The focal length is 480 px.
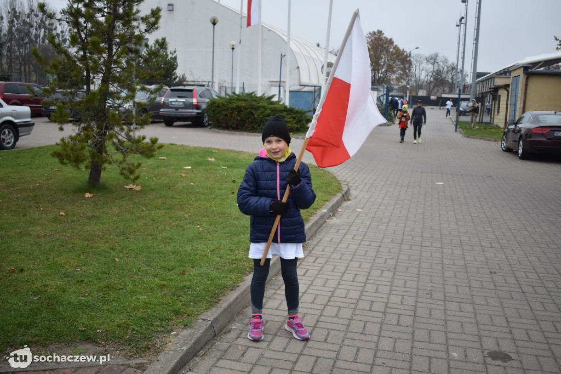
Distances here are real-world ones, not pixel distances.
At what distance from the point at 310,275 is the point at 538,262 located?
9.61 ft

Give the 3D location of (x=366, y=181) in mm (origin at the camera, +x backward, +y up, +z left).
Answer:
(-11664, 125, -2078)

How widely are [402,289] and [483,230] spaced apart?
3033 mm

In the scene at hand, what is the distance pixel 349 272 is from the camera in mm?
5605

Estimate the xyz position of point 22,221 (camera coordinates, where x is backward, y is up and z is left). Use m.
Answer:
(-6.14, -0.44, 3.27)

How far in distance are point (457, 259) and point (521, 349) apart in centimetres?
233

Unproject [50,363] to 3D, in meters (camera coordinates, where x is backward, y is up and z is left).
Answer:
(-3.30, -1.20, 1.57)

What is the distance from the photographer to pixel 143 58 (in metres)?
7.66

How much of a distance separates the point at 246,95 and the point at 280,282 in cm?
1769

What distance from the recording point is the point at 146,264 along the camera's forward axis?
503cm

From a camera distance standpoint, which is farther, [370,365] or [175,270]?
[175,270]

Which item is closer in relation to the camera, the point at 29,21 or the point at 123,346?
the point at 123,346

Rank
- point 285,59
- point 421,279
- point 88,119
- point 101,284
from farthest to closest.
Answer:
point 285,59
point 88,119
point 421,279
point 101,284

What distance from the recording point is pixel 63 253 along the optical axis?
17.0ft

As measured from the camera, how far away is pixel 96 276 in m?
4.61

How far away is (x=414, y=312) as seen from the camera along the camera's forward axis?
455 cm

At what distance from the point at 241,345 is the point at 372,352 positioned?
1.03 metres

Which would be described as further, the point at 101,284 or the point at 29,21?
the point at 29,21

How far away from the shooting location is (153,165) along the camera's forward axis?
1092 cm

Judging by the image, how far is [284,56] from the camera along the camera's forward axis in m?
42.2

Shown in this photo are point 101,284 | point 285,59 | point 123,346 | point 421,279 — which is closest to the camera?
point 123,346

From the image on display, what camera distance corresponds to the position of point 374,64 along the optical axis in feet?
244

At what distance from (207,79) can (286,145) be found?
153 ft
